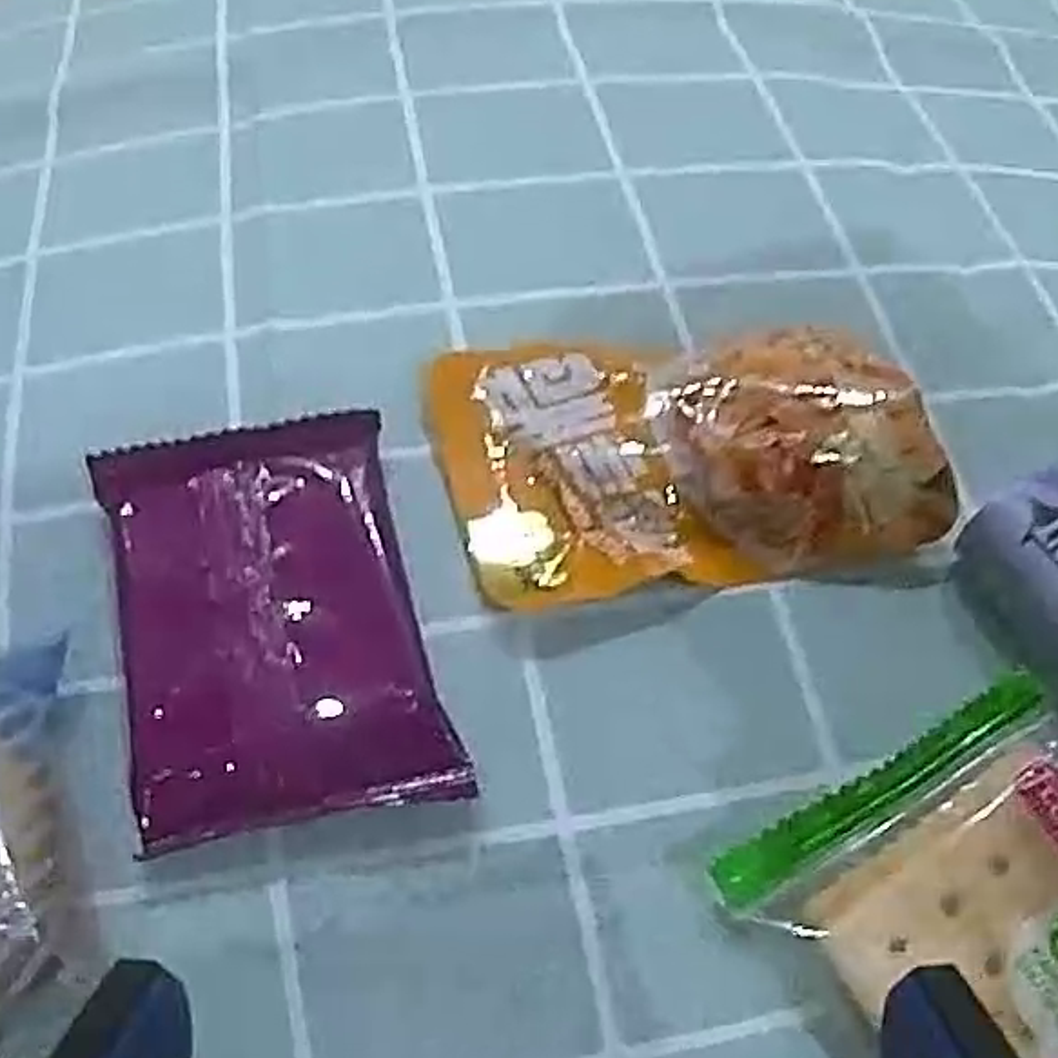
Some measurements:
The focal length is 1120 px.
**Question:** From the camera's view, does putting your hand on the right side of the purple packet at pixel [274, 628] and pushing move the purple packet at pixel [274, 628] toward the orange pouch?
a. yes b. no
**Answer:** b. no

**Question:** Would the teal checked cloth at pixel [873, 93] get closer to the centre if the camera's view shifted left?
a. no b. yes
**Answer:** a. no

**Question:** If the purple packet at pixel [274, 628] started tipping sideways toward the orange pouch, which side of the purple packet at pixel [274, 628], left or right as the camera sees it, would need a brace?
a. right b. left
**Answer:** a. right

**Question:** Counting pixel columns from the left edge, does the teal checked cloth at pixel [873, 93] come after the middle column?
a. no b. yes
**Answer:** b. yes

